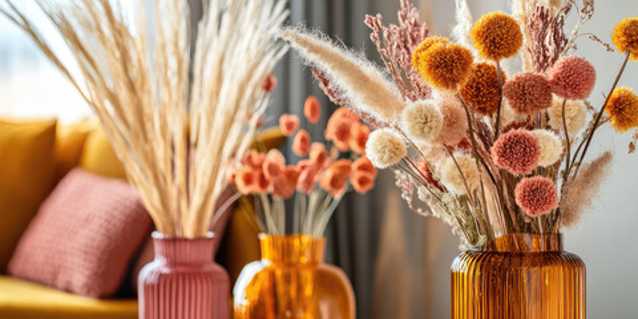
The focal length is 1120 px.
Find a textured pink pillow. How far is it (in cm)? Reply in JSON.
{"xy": [83, 235], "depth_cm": 286.2}
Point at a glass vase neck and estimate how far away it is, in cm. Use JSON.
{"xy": [525, 243], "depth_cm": 134.5}
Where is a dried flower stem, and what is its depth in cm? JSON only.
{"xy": [598, 117], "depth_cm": 131.2}
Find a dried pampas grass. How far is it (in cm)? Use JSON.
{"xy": [348, 73], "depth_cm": 135.1}
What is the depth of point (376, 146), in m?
1.34
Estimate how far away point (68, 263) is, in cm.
285.7
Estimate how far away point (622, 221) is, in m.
1.86
